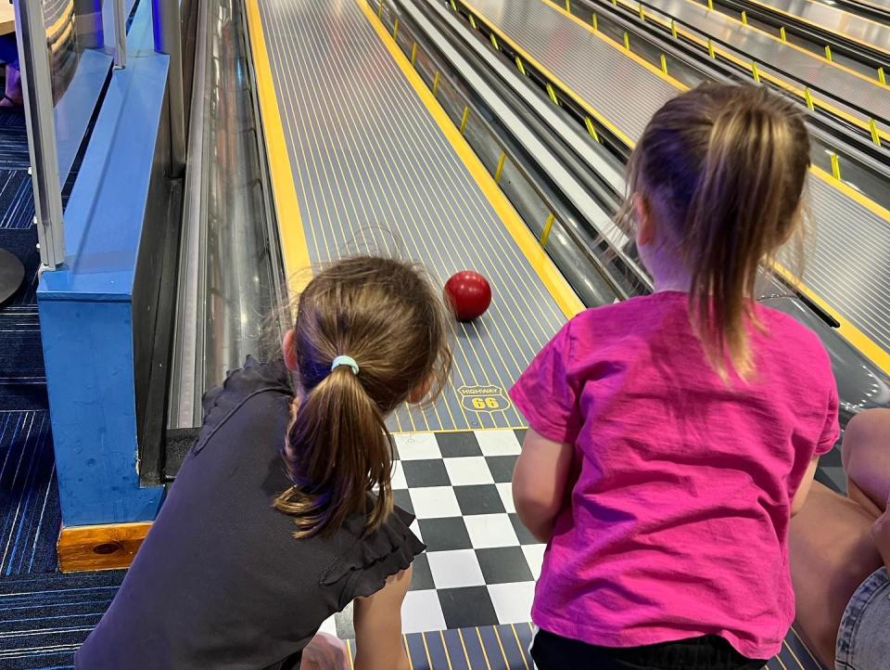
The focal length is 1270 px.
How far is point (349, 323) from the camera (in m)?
1.294
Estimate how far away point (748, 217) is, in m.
1.260
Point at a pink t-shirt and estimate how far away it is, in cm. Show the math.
Pixel: (675, 476)
Opposite edges: (664, 640), (686, 295)
Apparent size = sqrt((686 - 664)^2 + (640 - 295)^2) = 346 px
Physical size: about 36.0 cm
Depth = focal length * physical size / apparent size = 1270 * 36.0 / 346 = 132.1 cm
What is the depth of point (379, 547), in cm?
137.1
